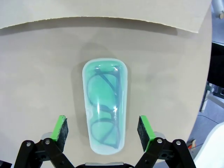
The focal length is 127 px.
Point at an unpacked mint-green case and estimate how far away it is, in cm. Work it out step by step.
Position in the image: (103, 101)
Edge pixels: (85, 106), (126, 106)
Size in pixels = 126 - 85 = 41 px
Actual size ≈ 6.7 cm
Distance = focal length × actual size / size in pixels = 127 × 6.7 / 41 = 20.8 cm
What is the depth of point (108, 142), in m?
0.217
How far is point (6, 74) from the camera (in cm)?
16.1
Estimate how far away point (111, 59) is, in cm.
18.1
